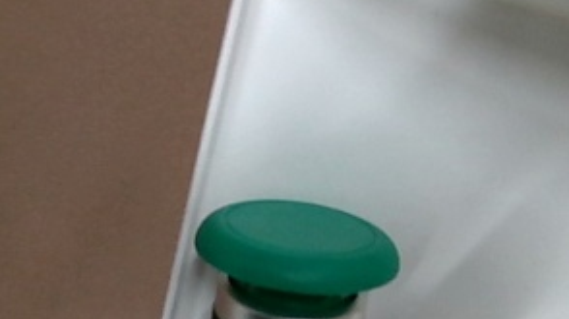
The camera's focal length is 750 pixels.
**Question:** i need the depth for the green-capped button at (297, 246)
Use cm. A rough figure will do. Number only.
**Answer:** 13

